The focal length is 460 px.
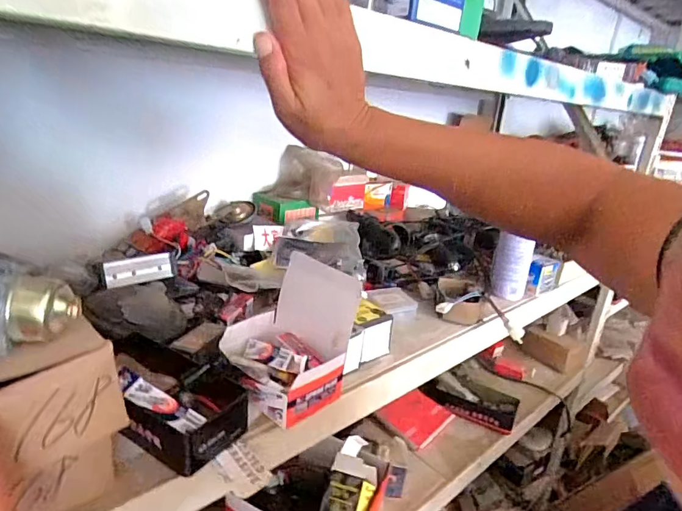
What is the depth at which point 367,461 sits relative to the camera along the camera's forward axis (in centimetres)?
80.5

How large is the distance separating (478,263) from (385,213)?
25.4 centimetres

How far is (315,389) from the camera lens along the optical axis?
1.651 ft

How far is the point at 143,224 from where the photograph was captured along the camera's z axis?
811mm

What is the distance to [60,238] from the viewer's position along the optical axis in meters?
1.026

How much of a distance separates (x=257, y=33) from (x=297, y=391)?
34.1 centimetres

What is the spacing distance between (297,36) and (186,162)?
672mm

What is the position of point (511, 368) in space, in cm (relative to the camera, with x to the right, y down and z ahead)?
(48.4, 32.1, 129.3)

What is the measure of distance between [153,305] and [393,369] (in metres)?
0.334

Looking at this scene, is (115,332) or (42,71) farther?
(42,71)

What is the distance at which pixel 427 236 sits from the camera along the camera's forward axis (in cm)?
99.2

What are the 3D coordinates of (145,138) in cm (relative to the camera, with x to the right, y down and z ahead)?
(-37.9, -22.6, 88.3)

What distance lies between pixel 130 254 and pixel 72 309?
472mm

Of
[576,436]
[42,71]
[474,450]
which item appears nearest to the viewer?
[42,71]

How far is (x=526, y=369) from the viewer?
4.252 ft

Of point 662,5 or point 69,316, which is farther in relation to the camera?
point 662,5

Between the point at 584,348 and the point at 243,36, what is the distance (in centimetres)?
139.8

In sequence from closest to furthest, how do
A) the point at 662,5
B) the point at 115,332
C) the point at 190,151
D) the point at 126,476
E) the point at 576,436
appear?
1. the point at 126,476
2. the point at 115,332
3. the point at 190,151
4. the point at 576,436
5. the point at 662,5

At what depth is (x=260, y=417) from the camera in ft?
1.681

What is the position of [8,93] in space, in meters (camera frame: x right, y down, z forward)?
(-0.550, -0.268, 0.755)

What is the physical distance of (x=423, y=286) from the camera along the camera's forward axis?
2.786ft

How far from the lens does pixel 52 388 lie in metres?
0.321

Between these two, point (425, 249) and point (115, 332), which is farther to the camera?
point (425, 249)
